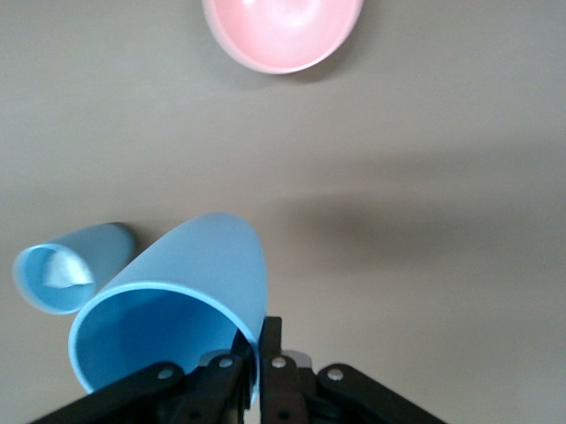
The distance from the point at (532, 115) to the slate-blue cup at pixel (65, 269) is 52.5 cm.
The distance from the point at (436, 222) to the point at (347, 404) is 33.3 cm.
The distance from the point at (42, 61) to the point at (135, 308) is 36.5 cm.
